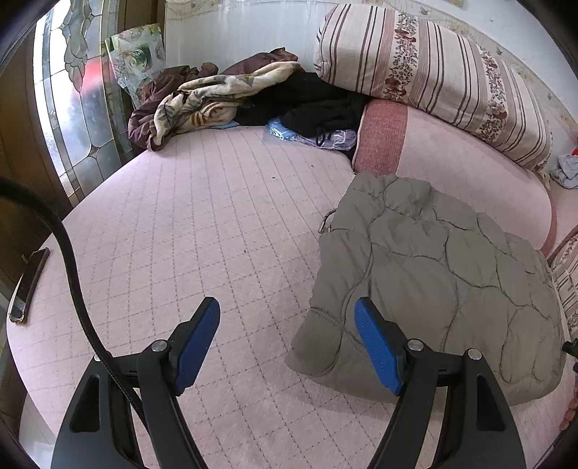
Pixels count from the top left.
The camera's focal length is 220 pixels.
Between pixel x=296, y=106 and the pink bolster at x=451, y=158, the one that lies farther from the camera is pixel x=296, y=106.
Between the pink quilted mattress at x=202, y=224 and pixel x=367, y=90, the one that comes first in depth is the pink quilted mattress at x=202, y=224.
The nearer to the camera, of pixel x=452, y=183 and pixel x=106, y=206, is pixel x=106, y=206.
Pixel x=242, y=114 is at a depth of 579 mm.
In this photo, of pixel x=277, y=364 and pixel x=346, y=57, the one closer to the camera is pixel x=277, y=364.
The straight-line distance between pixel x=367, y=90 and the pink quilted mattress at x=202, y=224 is 526 mm.
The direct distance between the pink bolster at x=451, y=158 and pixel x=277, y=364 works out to 564 mm.
